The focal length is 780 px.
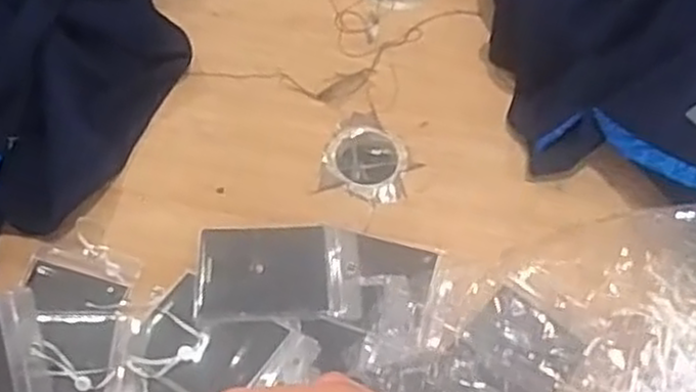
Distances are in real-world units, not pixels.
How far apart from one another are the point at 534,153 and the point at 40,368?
0.428 metres

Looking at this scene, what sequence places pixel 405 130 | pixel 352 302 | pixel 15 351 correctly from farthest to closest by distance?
1. pixel 405 130
2. pixel 352 302
3. pixel 15 351

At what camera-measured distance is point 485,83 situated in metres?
0.713

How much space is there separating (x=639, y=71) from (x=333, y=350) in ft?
1.063

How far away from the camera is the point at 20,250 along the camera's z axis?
617 mm

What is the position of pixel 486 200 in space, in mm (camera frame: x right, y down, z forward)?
(112, 5, 660)

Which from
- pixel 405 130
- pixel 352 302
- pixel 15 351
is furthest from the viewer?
pixel 405 130

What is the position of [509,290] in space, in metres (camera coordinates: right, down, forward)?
(0.117, 0.071, 0.586)

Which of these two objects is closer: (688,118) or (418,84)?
(688,118)

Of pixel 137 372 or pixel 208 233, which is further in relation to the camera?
pixel 208 233

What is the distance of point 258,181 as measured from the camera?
654mm

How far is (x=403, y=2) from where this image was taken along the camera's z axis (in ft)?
2.478

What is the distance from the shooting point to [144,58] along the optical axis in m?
0.672

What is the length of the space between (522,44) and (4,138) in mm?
433

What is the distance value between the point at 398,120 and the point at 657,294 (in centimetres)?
25.2

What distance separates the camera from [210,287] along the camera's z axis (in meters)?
0.603

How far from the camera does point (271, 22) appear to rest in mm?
742

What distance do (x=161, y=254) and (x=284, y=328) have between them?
0.388ft

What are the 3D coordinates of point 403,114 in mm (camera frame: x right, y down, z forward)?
(46, -69, 696)

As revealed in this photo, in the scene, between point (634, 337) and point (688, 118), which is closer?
point (634, 337)

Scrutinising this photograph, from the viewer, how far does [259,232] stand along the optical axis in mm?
630

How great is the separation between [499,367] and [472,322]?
3.8 cm

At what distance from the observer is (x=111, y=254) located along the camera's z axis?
605 millimetres
